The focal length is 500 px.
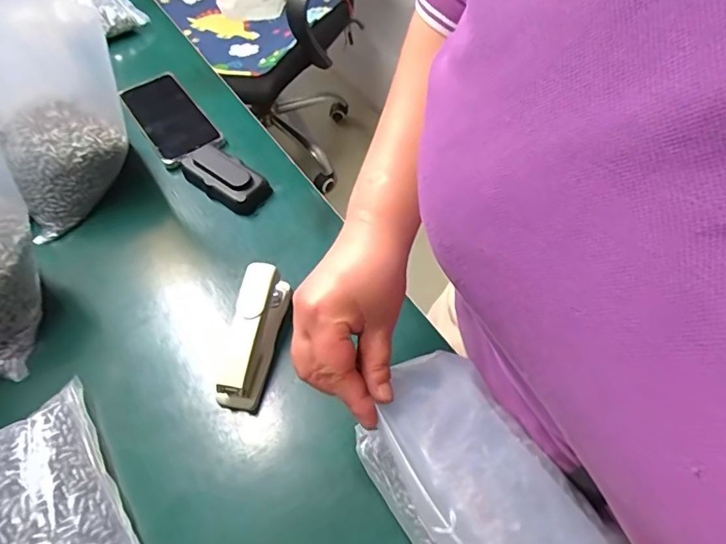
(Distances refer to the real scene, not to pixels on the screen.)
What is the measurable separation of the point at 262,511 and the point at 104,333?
223 mm

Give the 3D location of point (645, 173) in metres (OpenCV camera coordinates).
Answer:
(0.081, -0.029, 0.145)

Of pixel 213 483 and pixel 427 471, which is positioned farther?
pixel 213 483

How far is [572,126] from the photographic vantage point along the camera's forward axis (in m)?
0.159

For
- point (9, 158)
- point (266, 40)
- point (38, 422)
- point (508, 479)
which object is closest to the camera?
point (508, 479)

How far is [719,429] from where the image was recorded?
0.139 m

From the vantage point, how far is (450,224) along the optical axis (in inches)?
7.78

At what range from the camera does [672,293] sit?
14.5 centimetres

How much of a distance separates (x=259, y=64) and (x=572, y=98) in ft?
3.644

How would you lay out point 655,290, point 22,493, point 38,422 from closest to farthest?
point 655,290
point 22,493
point 38,422

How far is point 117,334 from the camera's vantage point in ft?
1.550

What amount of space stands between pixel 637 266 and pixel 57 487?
39.7 centimetres

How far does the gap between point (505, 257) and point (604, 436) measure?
68 mm

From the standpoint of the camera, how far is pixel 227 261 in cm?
51.0

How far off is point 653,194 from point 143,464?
41.6 centimetres

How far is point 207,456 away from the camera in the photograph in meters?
0.412

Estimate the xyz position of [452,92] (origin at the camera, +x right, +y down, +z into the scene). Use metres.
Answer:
(0.036, -0.073, 0.201)

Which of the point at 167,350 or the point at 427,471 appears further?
the point at 167,350

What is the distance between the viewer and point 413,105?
0.329 meters

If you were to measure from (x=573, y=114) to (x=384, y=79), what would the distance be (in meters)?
1.671

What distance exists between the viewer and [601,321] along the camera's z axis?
16.0 centimetres

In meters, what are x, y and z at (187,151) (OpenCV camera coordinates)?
(-0.205, -0.141, 0.577)

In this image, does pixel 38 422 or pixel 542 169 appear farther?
pixel 38 422
